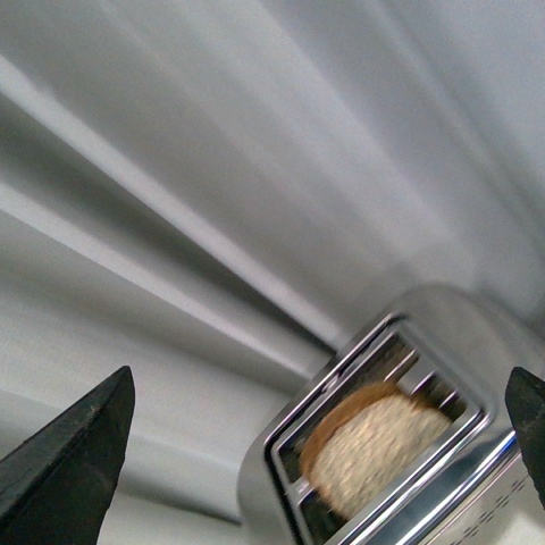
[INFO] distance the bread @ (374, 447) to the toaster @ (420, 454): 1.2 in
[INFO] the bread size along longest axis: 3.9 in
[INFO] the bread depth: 11.9 in
